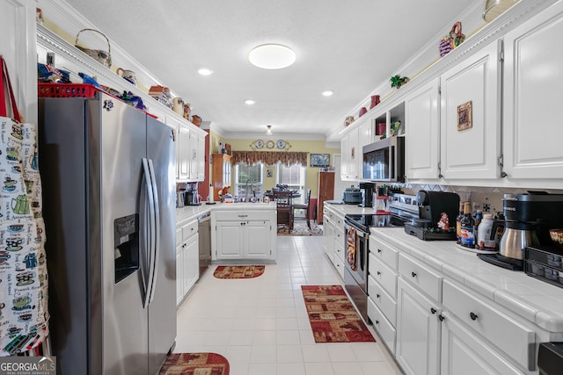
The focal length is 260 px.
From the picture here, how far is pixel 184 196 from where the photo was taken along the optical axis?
408 cm

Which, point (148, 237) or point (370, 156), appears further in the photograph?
point (370, 156)

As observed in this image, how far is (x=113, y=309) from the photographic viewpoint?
3.95 ft

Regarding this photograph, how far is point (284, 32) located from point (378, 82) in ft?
5.49

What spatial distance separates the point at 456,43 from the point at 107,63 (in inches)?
99.2

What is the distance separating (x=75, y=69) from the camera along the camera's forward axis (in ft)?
6.07

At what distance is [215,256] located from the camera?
387 cm

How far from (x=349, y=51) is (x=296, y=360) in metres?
2.68

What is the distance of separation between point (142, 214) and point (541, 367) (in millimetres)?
1707

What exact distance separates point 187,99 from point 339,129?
11.2ft

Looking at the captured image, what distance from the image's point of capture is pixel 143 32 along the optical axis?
2.20 m

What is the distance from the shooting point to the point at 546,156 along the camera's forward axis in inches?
44.5

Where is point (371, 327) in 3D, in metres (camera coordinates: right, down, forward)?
(0.79, 1.22, 2.31)

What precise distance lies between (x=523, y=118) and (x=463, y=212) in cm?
71

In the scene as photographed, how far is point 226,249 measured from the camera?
152 inches

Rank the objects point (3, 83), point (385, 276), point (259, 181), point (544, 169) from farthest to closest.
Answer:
1. point (259, 181)
2. point (385, 276)
3. point (544, 169)
4. point (3, 83)

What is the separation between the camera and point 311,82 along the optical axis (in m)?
3.42

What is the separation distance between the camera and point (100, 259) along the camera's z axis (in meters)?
1.12

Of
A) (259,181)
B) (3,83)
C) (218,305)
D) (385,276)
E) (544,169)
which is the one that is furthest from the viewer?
(259,181)

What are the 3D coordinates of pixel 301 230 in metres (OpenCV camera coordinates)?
(0.49, 1.06, 6.53)

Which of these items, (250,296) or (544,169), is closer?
(544,169)

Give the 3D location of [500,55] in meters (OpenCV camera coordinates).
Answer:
(1.14, -0.69, 1.38)

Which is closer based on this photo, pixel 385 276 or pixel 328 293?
pixel 385 276
